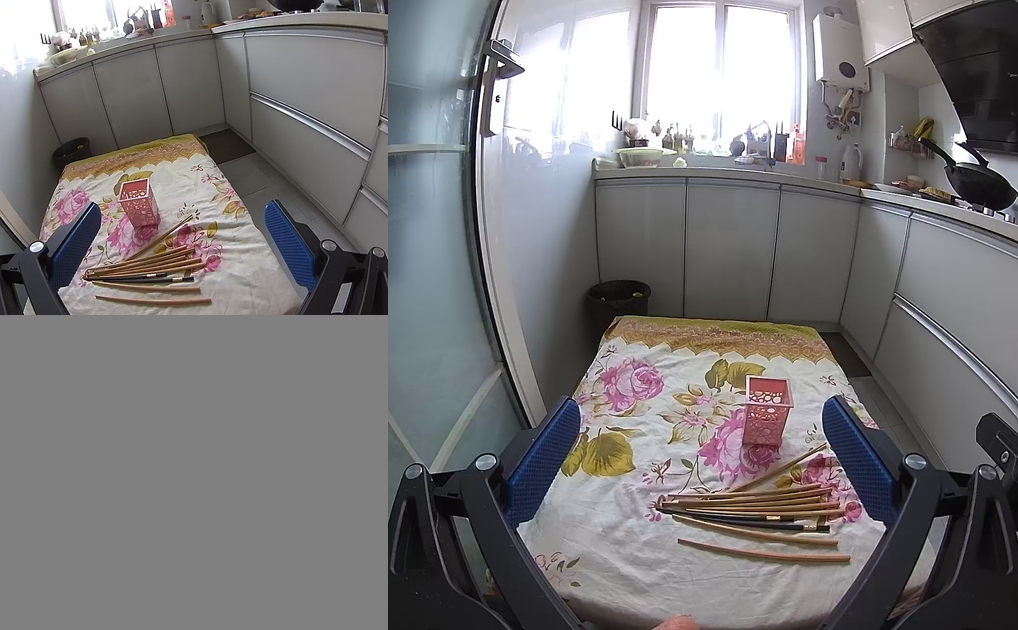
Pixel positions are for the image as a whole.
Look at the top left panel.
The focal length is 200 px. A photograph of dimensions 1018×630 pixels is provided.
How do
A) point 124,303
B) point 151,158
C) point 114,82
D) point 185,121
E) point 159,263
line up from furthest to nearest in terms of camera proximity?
point 185,121
point 114,82
point 151,158
point 159,263
point 124,303

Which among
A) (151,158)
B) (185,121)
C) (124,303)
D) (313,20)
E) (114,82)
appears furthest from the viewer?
(185,121)

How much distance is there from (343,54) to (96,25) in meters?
1.912

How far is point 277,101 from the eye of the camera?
83.9 centimetres

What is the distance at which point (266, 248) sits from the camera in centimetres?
39.1

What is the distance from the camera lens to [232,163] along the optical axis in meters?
1.229

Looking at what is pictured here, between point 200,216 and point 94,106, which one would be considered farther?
point 94,106

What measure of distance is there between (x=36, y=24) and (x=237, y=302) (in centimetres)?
186.8

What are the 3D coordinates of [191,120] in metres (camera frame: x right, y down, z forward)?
(-0.015, -0.268, 1.454)

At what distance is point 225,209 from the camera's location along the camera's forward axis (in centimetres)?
51.6

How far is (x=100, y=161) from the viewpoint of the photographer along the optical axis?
813mm

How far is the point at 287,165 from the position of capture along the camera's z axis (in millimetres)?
906

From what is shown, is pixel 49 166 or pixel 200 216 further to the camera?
pixel 49 166

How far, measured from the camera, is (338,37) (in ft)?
1.312

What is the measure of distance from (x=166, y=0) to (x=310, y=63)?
1.562m

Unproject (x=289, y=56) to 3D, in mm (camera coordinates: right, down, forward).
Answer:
(368, -377, 643)

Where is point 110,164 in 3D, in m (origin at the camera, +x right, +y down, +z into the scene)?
(-0.339, 0.033, 0.779)

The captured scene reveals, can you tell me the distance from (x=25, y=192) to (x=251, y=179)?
3.757ft

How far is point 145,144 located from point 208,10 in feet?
4.534

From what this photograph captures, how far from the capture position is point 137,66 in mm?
1159

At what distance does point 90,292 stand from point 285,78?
0.941m

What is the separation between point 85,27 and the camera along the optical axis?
4.500ft

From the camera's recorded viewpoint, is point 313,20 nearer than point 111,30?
Yes
